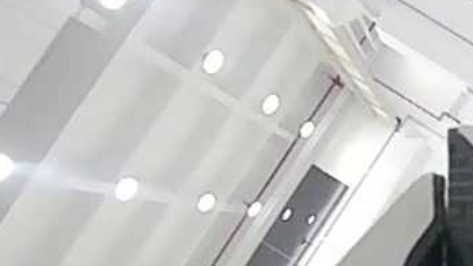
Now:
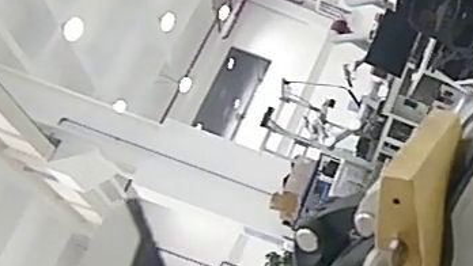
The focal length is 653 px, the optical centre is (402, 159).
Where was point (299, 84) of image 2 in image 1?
out of view
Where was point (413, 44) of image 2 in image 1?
out of view
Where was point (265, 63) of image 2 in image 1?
out of view
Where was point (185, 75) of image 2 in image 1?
out of view
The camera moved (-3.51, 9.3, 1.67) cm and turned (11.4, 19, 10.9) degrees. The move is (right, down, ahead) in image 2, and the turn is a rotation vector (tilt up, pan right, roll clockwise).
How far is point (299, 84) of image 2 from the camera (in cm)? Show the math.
Same point in image 1: out of view, so can't triangulate
Depth ≈ 644.5 cm
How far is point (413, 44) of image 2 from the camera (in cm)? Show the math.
Same point in image 1: out of view, so can't triangulate
Depth ≈ 516.3 cm
